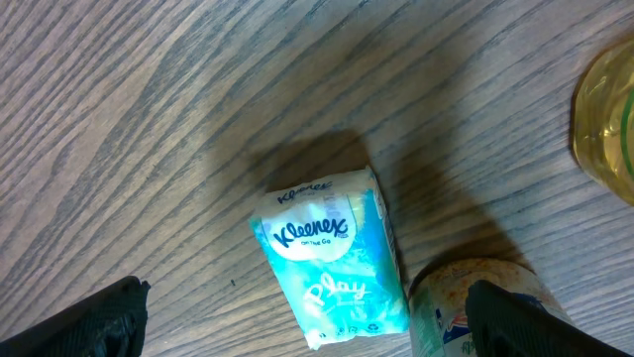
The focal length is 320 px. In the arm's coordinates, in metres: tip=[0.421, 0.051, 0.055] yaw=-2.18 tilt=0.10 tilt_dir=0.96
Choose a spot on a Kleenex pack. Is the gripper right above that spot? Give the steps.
Kleenex pack: at (320, 222)
Spot straight below the gripper: (323, 231)
Gap right in the picture ≈ -0.001 m
Gap up in the picture ≈ 0.004 m
Picture right, in the arm's axes = (cos(yaw), sin(yaw)) = (cos(-2.18), sin(-2.18)) = (-0.572, -0.820)
Picture up, in the arm's axes = (-sin(yaw), cos(yaw)) = (0.820, -0.572)
Move = gap right × picture right + gap up × picture up = -0.001 × (-0.572, -0.820) + 0.004 × (0.820, -0.572) = (0.004, -0.001) m
New position = tip + move = (0.421, 0.051) + (0.004, -0.001) = (0.425, 0.050) m
Distance to move = √(0.004² + (-0.001)²) = 0.004 m
Lined up (within 0.02 m)? 0.004 < 0.02, so yes
